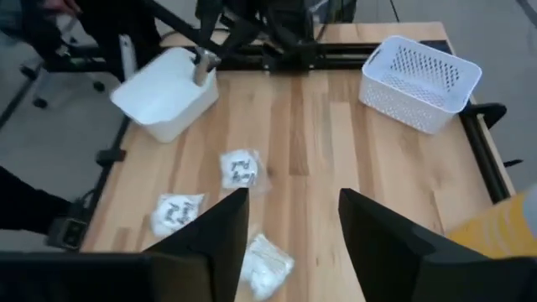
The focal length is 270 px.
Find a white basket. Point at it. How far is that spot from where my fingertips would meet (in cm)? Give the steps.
Where the fingertips would meet: pixel (296, 198), depth ≈ 10.9 cm
White basket: pixel (420, 80), depth ≈ 61.3 cm
Ahead = object depth - fingertip depth = 61.3 - 10.9 = 50.4 cm
Right of the fingertips ≈ 33.1 cm
Down from the fingertips ≈ -18.0 cm
Total distance = √(ahead² + right² + down²) = √(50.4² + 33.1² + (-18.0)²) = 62.9 cm
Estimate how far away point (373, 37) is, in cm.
71.1
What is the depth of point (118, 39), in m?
0.629
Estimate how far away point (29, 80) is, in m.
1.846
